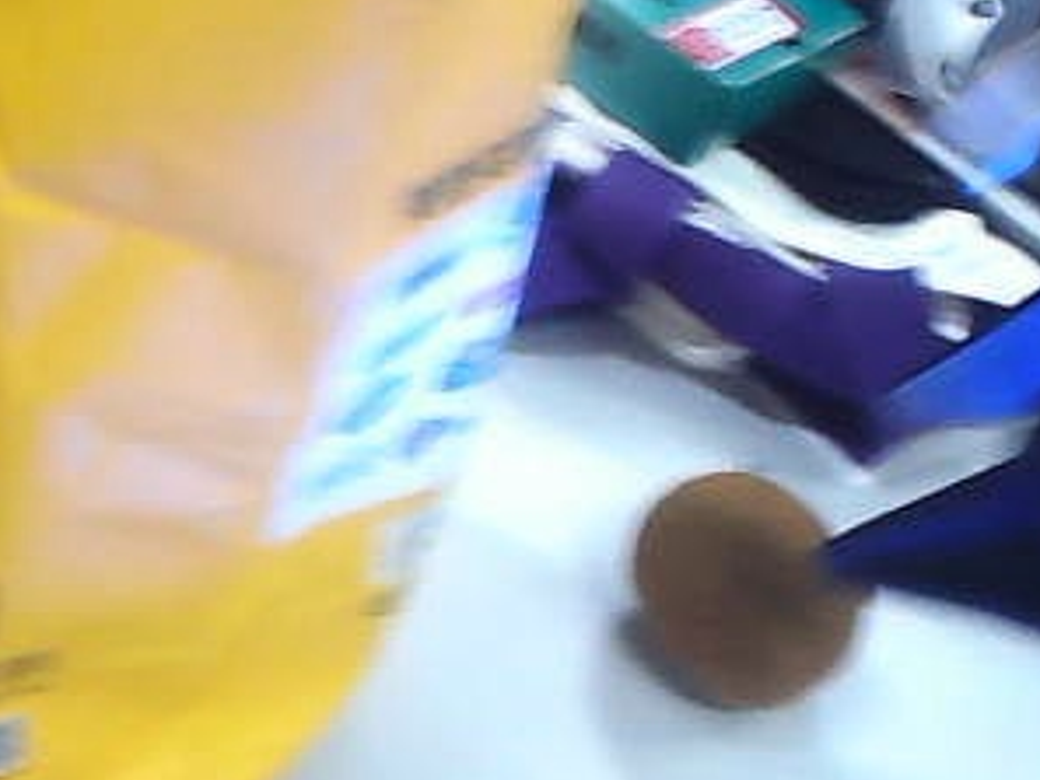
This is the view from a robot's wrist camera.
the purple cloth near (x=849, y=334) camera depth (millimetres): 527
